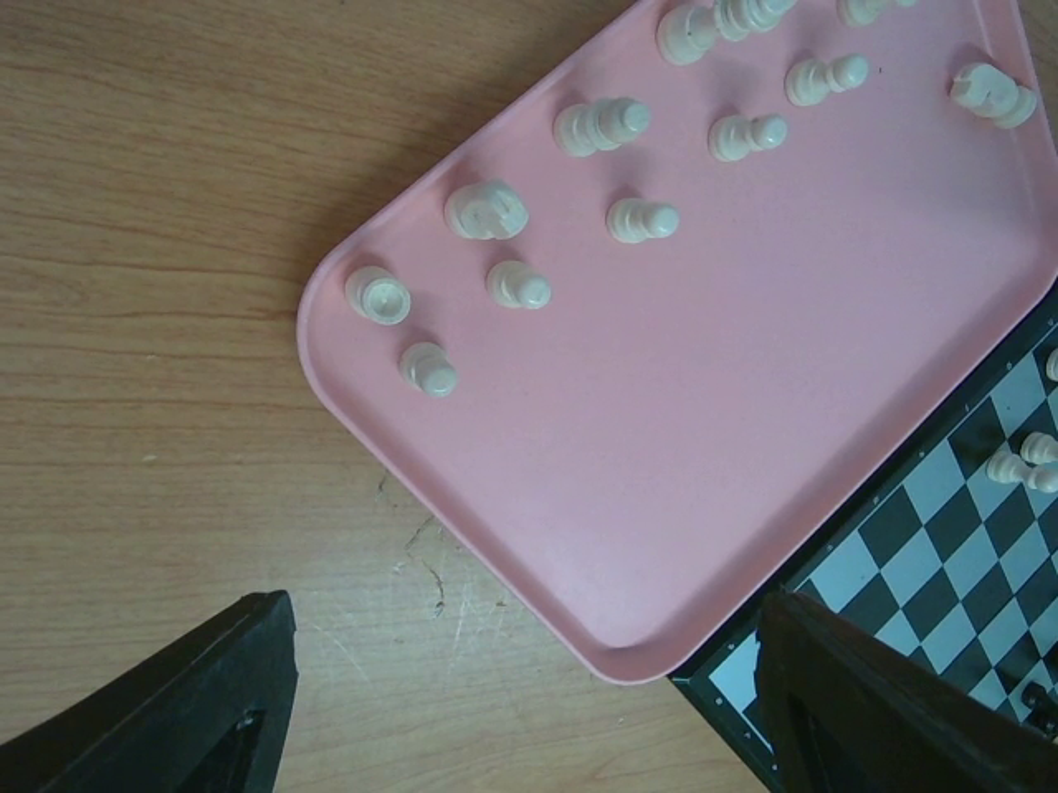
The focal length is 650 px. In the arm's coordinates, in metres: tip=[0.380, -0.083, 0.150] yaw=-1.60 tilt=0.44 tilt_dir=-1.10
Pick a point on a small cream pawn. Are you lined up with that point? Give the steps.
Small cream pawn: at (814, 78)
Spot straight below the gripper: (376, 420)
Offset right in the picture ~ 0.163 m
Offset up in the picture ~ 0.117 m
Picture right, in the arm's axes = (cos(yaw), sin(yaw)) = (cos(-1.60), sin(-1.60)) = (-0.029, -1.000)
Picture up, in the arm's axes = (-sin(yaw), cos(yaw)) = (1.000, -0.029)
Move = offset right * picture right + offset up * picture up = 0.163 * (-0.029, -1.000) + 0.117 * (1.000, -0.029) = (0.112, -0.166) m
New position = tip + move = (0.380, -0.083) + (0.112, -0.166) = (0.492, -0.249) m
Length of the move = sqrt(0.112**2 + (-0.166)**2) = 0.200 m
Lined up (within 0.02 m)? 0.200 >= 0.02, so no
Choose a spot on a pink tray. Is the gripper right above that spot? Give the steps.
Pink tray: at (645, 438)
Spot straight below the gripper: (376, 420)
Offset right in the picture ~ 0.105 m
Offset up in the picture ~ -0.018 m
Picture right, in the arm's axes = (cos(yaw), sin(yaw)) = (cos(-1.60), sin(-1.60)) = (-0.029, -1.000)
Picture up, in the arm's axes = (-sin(yaw), cos(yaw)) = (1.000, -0.029)
Move = offset right * picture right + offset up * picture up = 0.105 * (-0.029, -1.000) + (-0.018) * (1.000, -0.029) = (-0.021, -0.104) m
New position = tip + move = (0.380, -0.083) + (-0.021, -0.104) = (0.359, -0.187) m
Length of the move = sqrt((-0.021)**2 + (-0.104)**2) = 0.106 m
Lined up (within 0.02 m)? 0.106 >= 0.02, so no
